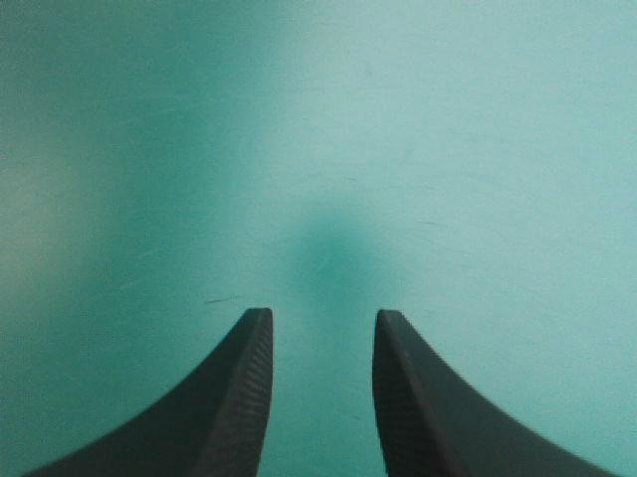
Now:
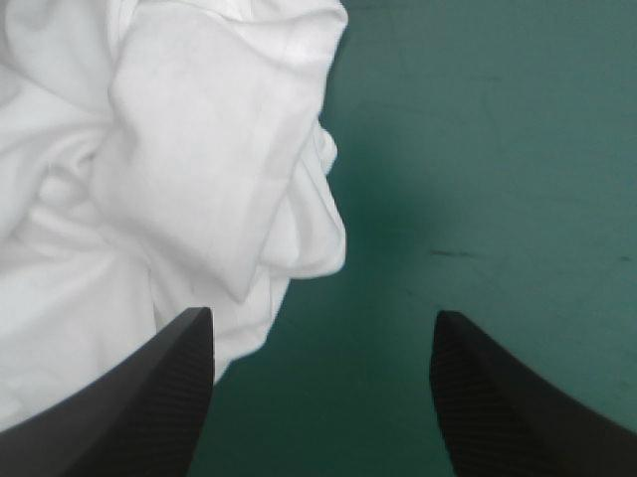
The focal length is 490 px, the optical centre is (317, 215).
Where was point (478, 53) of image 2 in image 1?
[212, 154]
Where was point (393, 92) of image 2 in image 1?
[161, 194]
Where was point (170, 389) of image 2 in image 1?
on the gripper
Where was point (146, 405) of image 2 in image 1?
on the gripper
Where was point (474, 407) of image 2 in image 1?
on the gripper
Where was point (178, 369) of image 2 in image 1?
on the gripper
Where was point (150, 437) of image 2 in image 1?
on the gripper
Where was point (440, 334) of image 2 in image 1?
on the gripper
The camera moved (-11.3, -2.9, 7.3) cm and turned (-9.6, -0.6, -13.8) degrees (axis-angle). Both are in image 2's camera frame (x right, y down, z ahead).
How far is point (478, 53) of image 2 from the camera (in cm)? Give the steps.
In image 1: (212, 154)
Lens distortion: small
Without the rotation = (212, 154) rotated by (9.6, 0.6, 13.8) degrees = (242, 45)
Shift in x = 242 − 478 = -236 px
Pixels from centre = 242 − 317 = -75 px
Depth = (focal length × move right − pixels from centre × move ahead) / shift = (490 × (-11.3) − (-75) × 7.3) / (-236) = (-5537 − (-547.5)) / (-236) = -4989.5 / (-236) = 21.1 cm
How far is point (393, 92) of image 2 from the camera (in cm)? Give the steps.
In image 1: (161, 194)
Lens distortion: small
Without the rotation = (161, 194) rotated by (9.6, 0.6, 13.8) degrees = (182, 74)
Shift in x = 182 − 393 = -211 px
Pixels from centre = 182 − 317 = -135 px
Depth = (focal length × move right − pixels from centre × move ahead) / shift = (490 × (-11.3) − (-135) × 7.3) / (-211) = (-5537 − (-985.5)) / (-211) = -4551.5 / (-211) = 21.6 cm
